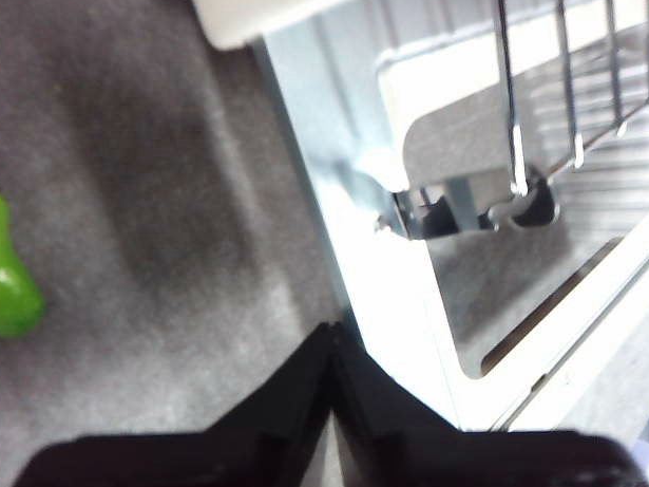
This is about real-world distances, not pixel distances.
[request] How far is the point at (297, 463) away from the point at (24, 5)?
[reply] My estimate is 0.116 m.
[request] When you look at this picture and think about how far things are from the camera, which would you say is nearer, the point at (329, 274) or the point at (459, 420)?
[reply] Closer: the point at (329, 274)
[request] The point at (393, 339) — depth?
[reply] 0.129 m.
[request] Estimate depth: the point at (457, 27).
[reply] It's 0.162 m away.
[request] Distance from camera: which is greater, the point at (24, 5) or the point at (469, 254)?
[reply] The point at (469, 254) is deeper.
